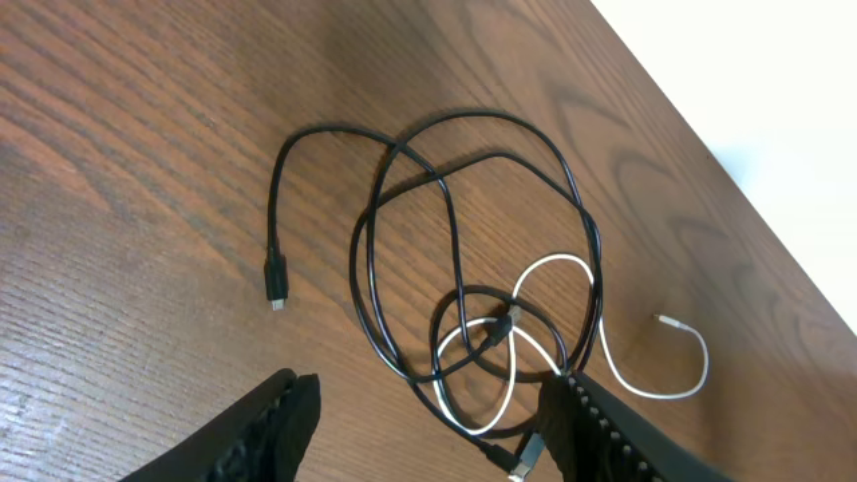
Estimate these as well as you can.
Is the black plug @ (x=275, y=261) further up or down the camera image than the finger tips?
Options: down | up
up

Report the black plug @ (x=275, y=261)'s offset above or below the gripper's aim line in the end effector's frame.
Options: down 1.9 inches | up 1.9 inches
down 1.9 inches

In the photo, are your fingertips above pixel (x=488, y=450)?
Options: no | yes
yes

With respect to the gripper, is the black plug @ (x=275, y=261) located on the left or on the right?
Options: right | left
left

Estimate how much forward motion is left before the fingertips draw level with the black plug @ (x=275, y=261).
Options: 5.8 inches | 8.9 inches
5.8 inches

